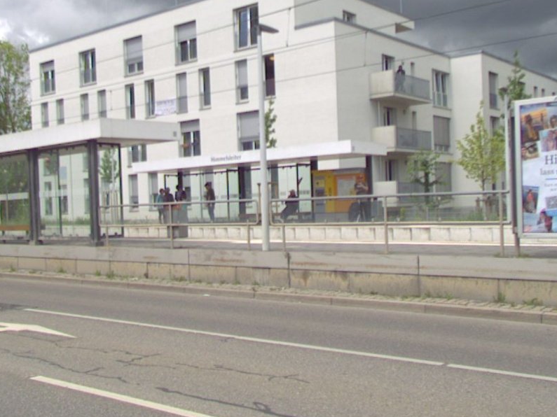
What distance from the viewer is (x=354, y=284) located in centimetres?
1141

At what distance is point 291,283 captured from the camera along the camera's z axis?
12121mm

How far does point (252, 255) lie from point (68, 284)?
422cm

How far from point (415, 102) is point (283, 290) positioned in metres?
32.8

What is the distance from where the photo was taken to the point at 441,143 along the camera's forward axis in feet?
159

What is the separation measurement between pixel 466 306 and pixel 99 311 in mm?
5189

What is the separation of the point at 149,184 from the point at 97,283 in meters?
32.3

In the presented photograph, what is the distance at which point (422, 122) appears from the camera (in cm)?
4555

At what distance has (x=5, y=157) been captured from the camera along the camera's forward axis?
2051 centimetres

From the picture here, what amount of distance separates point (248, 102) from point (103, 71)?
13.4 metres

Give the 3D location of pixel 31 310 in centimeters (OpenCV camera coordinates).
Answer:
(-370, 149, 1018)

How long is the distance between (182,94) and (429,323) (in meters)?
37.1

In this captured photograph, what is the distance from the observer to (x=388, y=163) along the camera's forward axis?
4223 cm

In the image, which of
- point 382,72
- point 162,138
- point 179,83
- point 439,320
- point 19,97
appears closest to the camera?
point 439,320

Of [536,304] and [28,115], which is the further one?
[28,115]

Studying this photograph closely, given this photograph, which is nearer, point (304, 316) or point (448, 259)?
point (304, 316)

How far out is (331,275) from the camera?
38.4ft

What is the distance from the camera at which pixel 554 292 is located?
9632 millimetres

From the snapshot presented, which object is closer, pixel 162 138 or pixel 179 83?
pixel 162 138

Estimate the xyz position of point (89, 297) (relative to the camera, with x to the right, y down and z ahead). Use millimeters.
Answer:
(-3225, 1469, 11646)

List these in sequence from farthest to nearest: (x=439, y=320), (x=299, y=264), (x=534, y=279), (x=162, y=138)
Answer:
(x=162, y=138)
(x=299, y=264)
(x=534, y=279)
(x=439, y=320)

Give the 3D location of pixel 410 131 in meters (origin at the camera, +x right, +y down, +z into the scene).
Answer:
(7.50, -4.29, 40.86)

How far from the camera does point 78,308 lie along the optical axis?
10.5m
